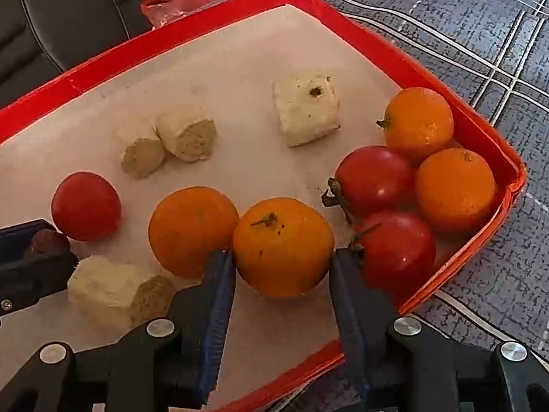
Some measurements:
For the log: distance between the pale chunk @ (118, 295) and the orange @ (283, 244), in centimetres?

Roughly 6.3 cm.

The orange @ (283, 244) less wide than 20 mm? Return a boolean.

False

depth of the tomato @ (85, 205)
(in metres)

I'd estimate 0.142 m.

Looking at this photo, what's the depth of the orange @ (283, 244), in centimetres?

11.1 cm.

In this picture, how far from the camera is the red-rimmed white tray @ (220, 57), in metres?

Around 0.225 m.

